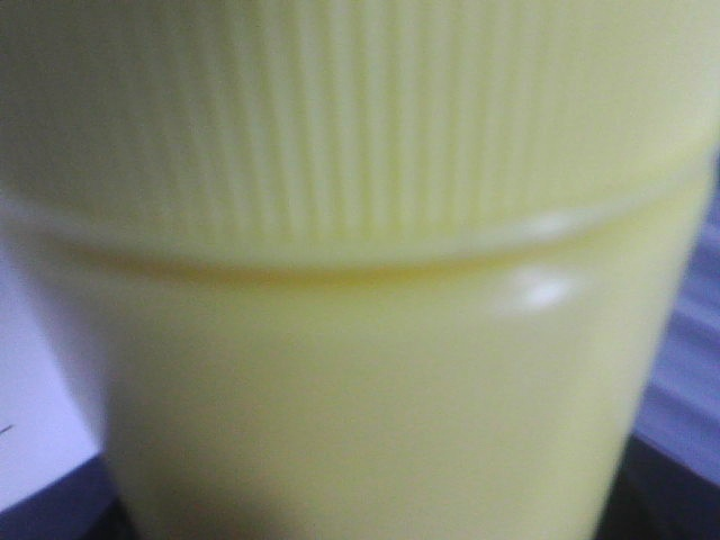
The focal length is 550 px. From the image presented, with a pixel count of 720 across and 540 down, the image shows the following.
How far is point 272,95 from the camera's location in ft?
0.252

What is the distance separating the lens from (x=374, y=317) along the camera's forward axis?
0.217 feet

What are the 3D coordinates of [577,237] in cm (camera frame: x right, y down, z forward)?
(5.3, -0.5, 13.3)

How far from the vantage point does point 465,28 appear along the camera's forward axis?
84 mm

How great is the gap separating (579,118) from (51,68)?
149mm

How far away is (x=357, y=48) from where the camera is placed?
7.7 cm

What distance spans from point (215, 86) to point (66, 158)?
3.2 cm

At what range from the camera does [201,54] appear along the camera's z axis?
2.98 inches

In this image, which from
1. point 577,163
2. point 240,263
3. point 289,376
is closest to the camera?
point 289,376

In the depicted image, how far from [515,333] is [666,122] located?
9.9cm

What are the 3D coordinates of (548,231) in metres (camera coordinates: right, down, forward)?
(0.046, -0.006, 0.133)

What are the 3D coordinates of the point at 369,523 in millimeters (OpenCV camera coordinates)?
(1, 29, 61)

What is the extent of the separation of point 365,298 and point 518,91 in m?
0.051

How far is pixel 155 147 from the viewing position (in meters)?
0.083

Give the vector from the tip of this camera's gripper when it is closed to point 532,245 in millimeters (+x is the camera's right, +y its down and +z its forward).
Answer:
(34, -34, 1)

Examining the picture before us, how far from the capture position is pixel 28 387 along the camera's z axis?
28.1 centimetres

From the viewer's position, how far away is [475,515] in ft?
0.251

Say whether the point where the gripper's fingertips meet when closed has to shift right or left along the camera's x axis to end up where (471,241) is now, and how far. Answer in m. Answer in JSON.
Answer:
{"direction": "right", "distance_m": 0.018}

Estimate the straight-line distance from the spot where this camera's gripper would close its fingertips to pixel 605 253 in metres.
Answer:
0.067

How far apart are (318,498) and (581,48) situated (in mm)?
90

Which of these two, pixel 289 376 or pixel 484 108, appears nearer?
pixel 289 376

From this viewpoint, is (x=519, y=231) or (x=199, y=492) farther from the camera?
(x=519, y=231)

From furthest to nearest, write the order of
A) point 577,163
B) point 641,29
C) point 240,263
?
1. point 577,163
2. point 641,29
3. point 240,263

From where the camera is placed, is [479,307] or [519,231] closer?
[479,307]

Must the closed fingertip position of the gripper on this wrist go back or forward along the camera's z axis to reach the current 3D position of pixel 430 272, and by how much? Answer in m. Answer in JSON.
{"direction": "back", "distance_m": 0.030}

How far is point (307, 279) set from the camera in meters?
0.076

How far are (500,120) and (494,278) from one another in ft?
0.093
